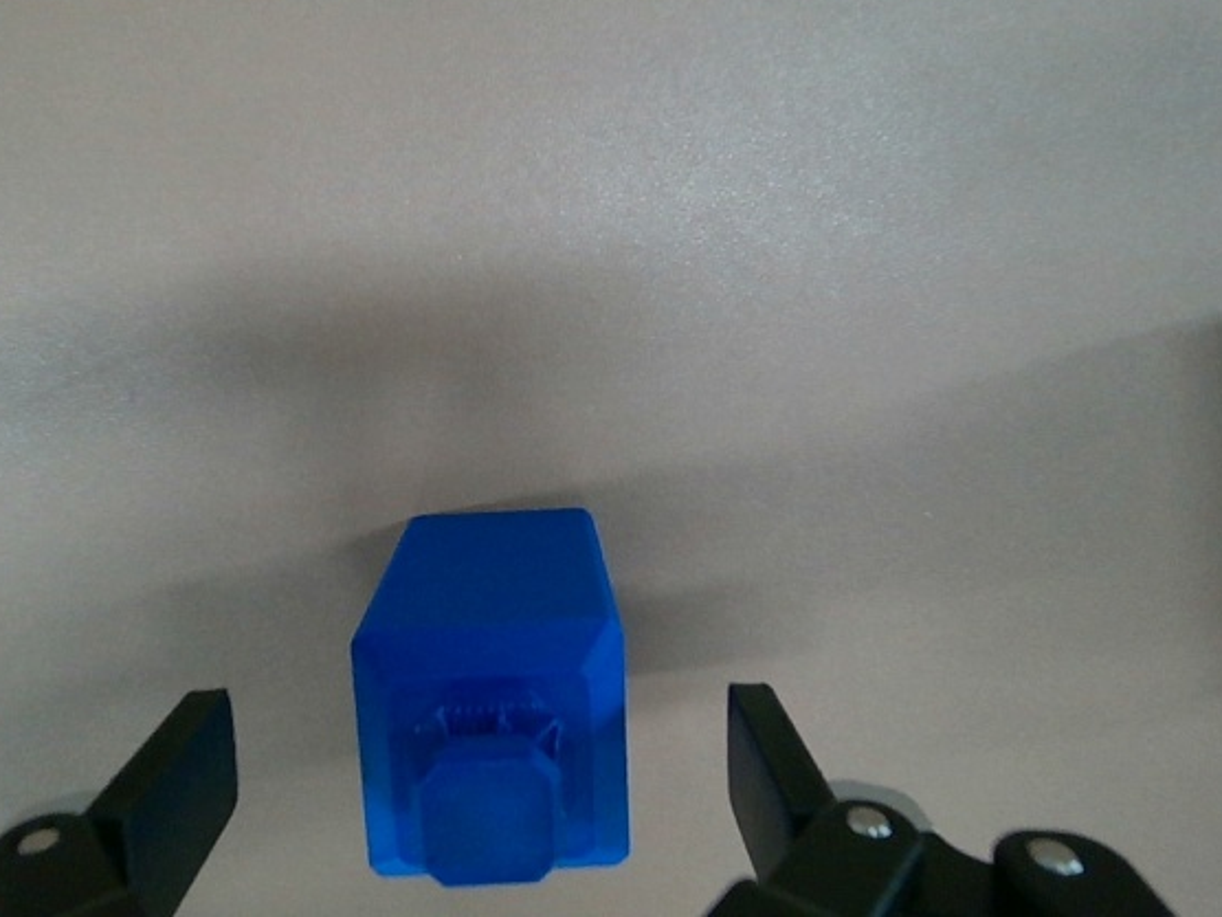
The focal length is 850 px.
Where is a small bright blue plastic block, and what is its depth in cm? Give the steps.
Location: (491, 641)
Edge pixels: (357, 705), (624, 691)
Size in the image = sqrt((624 - 357)^2 + (705 - 691)^2) = 267 px
Physical size: about 4.6 cm
Depth = focal length * physical size / size in the image = 850 * 4.6 / 267 = 14.6 cm
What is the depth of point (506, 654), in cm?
14.4
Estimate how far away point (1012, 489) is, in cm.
20.9
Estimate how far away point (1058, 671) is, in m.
0.214
